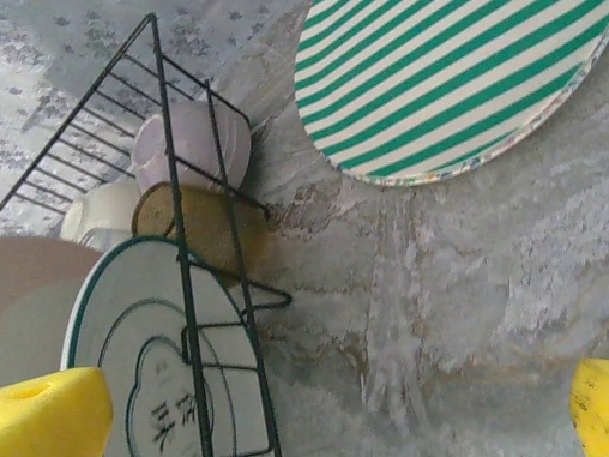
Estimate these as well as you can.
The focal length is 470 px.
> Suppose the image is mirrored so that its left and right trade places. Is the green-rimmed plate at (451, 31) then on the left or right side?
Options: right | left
left
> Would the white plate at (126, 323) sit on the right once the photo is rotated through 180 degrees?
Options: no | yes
yes
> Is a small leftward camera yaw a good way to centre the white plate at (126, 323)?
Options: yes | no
yes
